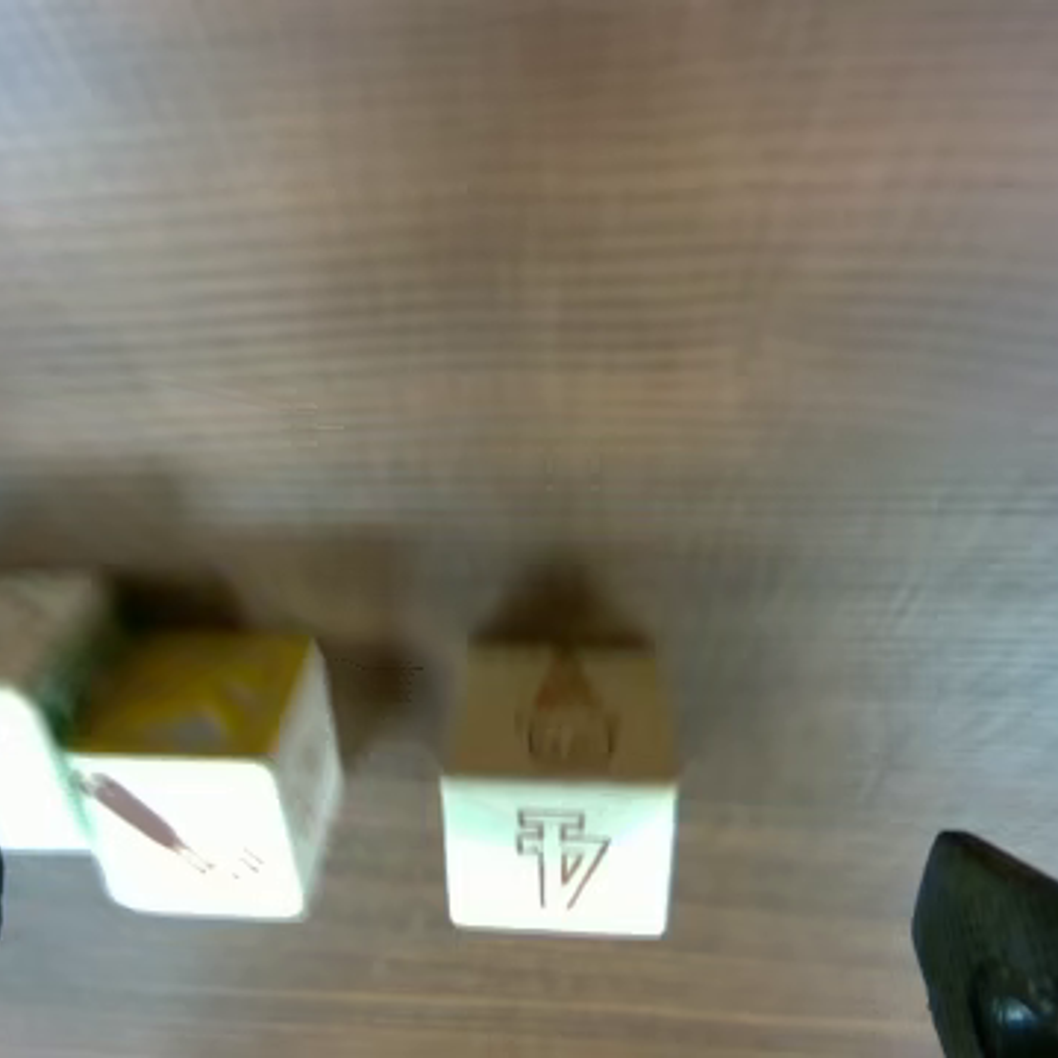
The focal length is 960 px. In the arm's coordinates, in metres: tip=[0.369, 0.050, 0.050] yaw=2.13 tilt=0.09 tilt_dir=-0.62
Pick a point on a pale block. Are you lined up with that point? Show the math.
Pale block: at (562, 736)
Where the gripper would land: (490, 584)
Error right in the picture ≈ 0.012 m
Error up in the picture ≈ -0.013 m
Picture right, in the arm's axes = (cos(yaw), sin(yaw)) = (cos(2.13), sin(2.13)) = (-0.531, 0.848)
Picture up, in the arm's axes = (-sin(yaw), cos(yaw)) = (-0.848, -0.531)
Move = error right × picture right + error up × picture up = 0.012 × (-0.531, 0.848) + (-0.013) × (-0.848, -0.531) = (0.005, 0.017) m
New position = tip + move = (0.369, 0.050) + (0.005, 0.017) = (0.374, 0.067) m
Distance to move = √(0.005² + 0.017²) = 0.018 m
Lined up (within 0.02 m)? 0.018 < 0.02, so yes
